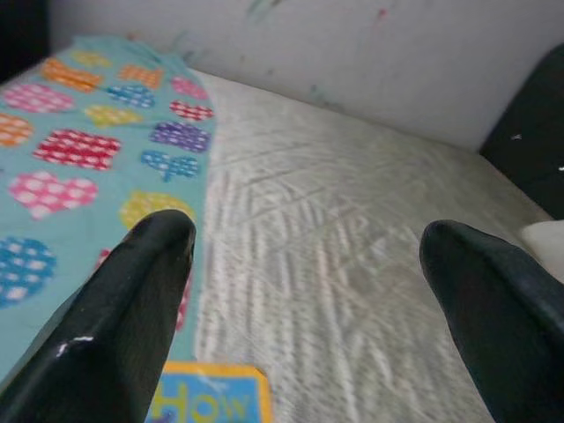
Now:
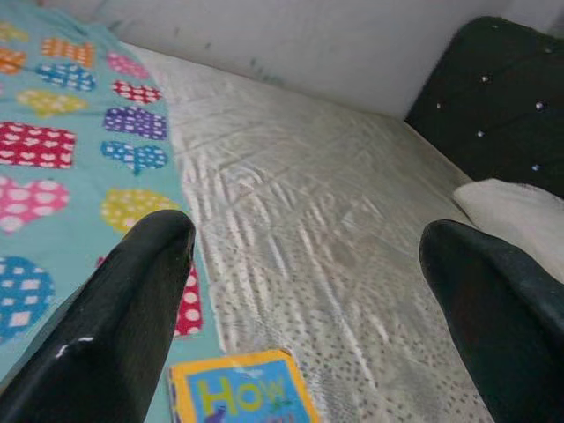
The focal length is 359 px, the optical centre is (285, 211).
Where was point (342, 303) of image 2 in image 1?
[344, 331]
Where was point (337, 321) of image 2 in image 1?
[332, 349]
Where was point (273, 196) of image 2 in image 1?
[298, 213]
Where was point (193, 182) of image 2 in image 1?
[218, 193]
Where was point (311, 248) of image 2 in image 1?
[325, 270]
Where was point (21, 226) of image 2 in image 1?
[47, 215]
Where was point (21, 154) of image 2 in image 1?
[70, 156]
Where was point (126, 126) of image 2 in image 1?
[170, 139]
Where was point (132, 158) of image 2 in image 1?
[166, 166]
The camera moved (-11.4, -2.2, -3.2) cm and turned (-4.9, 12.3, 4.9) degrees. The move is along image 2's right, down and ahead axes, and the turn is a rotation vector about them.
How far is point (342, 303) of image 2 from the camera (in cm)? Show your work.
In image 1: (344, 331)
Lens distortion: small
Corrected for the turn = (344, 331) rotated by (4.9, -12.3, -4.9) degrees = (274, 294)
Disparity in x = 274 - 342 = -68 px
Pixels from centre = 274 - 285 = -11 px
Depth = (focal length × move right - pixels from centre × move ahead) / disparity = (359 × (-11.4) - (-11) × (-3.2)) / (-68) = (-4092.6 - 35.2) / (-68) = -4127.8 / (-68) = 60.7 cm
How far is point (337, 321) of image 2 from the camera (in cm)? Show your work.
In image 1: (332, 349)
Lens distortion: small
Corrected for the turn = (332, 349) rotated by (4.9, -12.3, -4.9) degrees = (264, 313)
Disparity in x = 264 - 337 = -73 px
Pixels from centre = 264 - 285 = -21 px
Depth = (focal length × move right - pixels from centre × move ahead) / disparity = (359 × (-11.4) - (-21) × (-3.2)) / (-73) = (-4092.6 - 67.2) / (-73) = -4159.8 / (-73) = 57.0 cm
